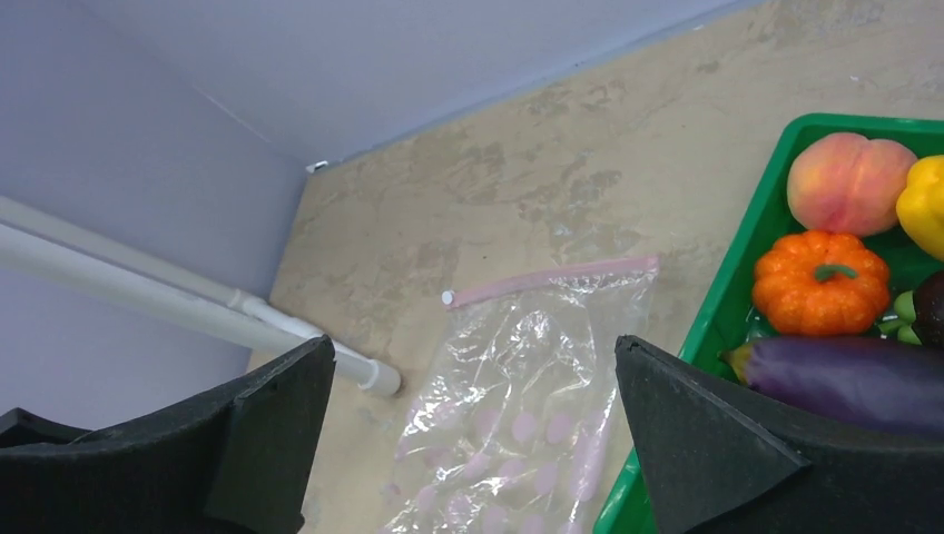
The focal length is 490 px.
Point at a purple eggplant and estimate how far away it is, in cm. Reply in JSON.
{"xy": [863, 381], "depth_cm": 28.3}
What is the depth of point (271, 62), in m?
0.727
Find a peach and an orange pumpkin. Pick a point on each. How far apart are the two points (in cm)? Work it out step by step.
Peach: pixel (847, 178), depth ≈ 32.9 cm
Orange pumpkin: pixel (820, 295), depth ≈ 32.4 cm
Difference in the image plane ≈ 8.3 cm
Depth difference = 32.9 − 32.4 = 0.5 cm
Straight-line distance = √(difference in the image plane² + depth difference²) = √(8.3² + 0.5²) = 8.3 cm
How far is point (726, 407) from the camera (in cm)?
9.1
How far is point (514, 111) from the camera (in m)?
0.672
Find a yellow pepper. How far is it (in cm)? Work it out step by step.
Pixel: (918, 206)
Edge pixels: (920, 160), (920, 246)
Size in pixels = 246 − 160 = 86 px
Real size ≈ 5.5 cm
Depth = focal length × real size ÷ size in pixels = 490 × 5.5 ÷ 86 = 31.3 cm
